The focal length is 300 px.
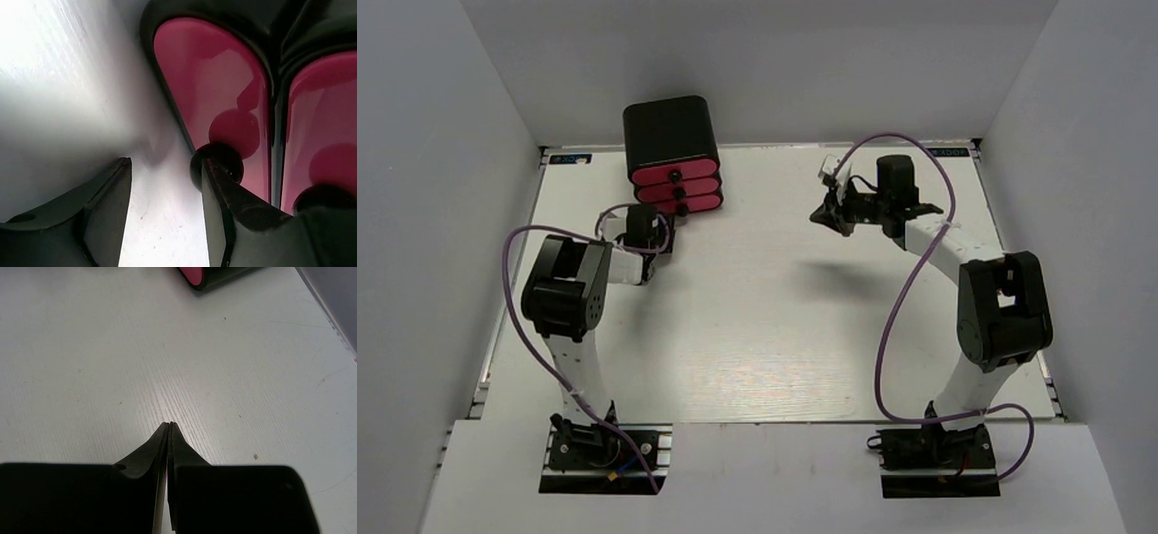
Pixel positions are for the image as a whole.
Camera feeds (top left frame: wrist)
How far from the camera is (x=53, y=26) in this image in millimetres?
97

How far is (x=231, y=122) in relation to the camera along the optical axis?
13.1 centimetres

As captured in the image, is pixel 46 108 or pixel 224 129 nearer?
pixel 46 108

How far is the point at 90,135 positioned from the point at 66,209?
51 millimetres

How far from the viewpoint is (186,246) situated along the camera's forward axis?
0.280 m

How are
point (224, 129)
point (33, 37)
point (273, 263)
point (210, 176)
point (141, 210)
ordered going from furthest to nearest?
1. point (141, 210)
2. point (224, 129)
3. point (210, 176)
4. point (33, 37)
5. point (273, 263)

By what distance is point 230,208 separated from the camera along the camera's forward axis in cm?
8.3

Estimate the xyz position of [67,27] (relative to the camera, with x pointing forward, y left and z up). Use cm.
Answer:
(10.1, 3.8, 3.7)

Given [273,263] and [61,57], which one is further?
[61,57]

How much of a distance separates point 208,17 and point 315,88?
4.1 centimetres

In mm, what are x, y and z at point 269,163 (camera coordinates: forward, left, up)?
(143, -44, -14)

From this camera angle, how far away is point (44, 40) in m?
0.096

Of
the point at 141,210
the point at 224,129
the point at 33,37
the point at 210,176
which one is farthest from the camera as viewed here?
the point at 141,210

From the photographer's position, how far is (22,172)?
105mm

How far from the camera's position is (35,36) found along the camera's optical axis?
9.3 centimetres

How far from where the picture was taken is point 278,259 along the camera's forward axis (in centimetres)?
4.3

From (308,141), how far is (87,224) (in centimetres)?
8.5

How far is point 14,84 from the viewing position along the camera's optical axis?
0.304 ft

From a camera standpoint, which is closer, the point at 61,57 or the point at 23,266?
the point at 23,266

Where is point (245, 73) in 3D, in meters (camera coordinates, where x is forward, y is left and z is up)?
(0.104, -0.023, 0.021)

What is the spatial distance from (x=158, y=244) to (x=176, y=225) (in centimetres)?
2.5

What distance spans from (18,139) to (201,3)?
7.6cm

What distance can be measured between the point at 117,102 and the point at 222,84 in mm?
50
